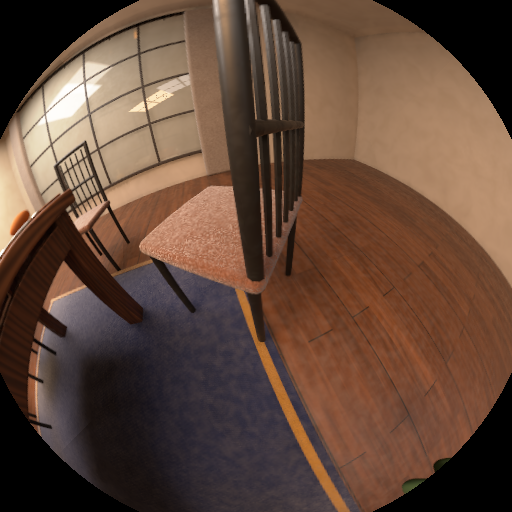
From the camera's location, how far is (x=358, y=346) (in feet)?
1.957

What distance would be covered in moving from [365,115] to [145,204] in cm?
442.8

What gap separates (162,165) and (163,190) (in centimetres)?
40.4

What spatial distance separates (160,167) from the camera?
207.4 centimetres

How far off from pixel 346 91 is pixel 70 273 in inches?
209.56

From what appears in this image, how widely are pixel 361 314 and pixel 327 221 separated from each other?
81.1 centimetres

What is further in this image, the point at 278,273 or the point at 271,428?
the point at 278,273

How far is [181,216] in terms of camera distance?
549 millimetres

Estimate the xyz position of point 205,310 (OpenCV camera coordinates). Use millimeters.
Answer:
(-254, 274, 798)

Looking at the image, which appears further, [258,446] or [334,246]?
[334,246]

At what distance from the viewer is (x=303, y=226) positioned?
4.081ft

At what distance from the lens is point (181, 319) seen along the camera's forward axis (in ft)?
2.504

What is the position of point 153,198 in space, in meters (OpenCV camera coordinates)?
(-1.498, -0.840, 2.065)

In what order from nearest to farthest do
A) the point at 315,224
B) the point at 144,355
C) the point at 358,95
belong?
1. the point at 144,355
2. the point at 315,224
3. the point at 358,95

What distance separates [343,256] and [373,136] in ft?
10.875

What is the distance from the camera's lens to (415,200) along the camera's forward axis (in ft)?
5.302

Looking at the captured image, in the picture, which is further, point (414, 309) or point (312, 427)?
point (414, 309)

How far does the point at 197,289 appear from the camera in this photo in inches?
35.17

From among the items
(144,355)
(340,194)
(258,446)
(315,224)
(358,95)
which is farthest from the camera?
(358,95)

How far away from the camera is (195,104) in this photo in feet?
5.039

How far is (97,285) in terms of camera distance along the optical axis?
49.5 cm

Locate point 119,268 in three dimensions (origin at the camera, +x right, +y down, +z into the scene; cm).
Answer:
(-109.8, 10.1, 105.1)

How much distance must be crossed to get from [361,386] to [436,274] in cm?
107.2
